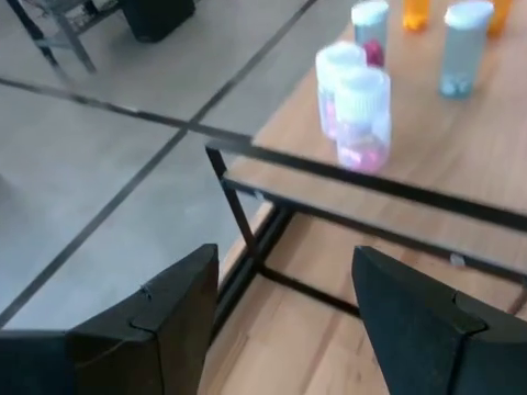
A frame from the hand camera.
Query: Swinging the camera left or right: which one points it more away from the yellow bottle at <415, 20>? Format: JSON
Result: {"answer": "left"}
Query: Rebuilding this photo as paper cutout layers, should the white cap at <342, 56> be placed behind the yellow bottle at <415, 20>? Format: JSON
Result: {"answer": "no"}
